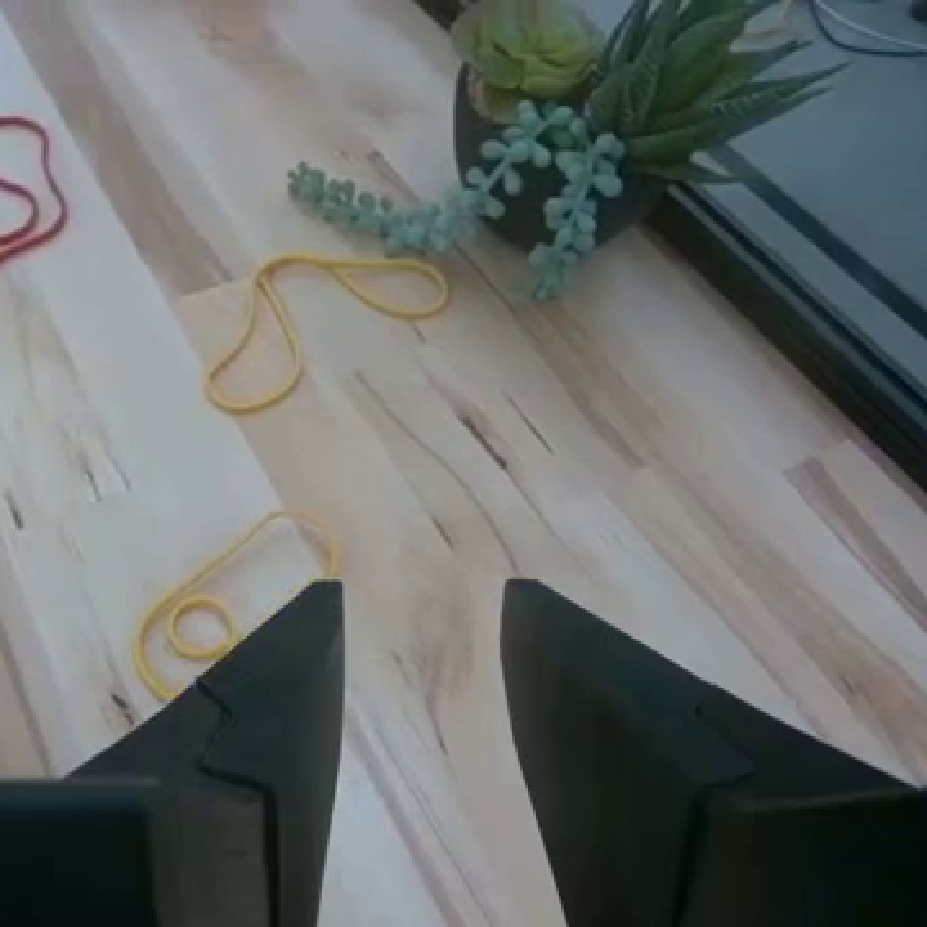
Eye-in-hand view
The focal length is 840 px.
If this photo were cropped to just its right half, would most of the yellow strip at (178, 601) survive the crop?
A. no
B. yes
Answer:
A. no
To nudge the small potted plant at (590, 112) with the gripper, which way should the gripper head, left or right, from the camera's view?
A. left
B. right
Answer:
B. right
If the hand sits mid-frame, which side of it, left or right, has less room to spare because of the yellow strip at (178, 601)?
A. right
B. left
Answer:
B. left
From the camera's view, which side of the gripper is the small potted plant at (590, 112) on, left or right?
A. left
B. right
Answer:
B. right
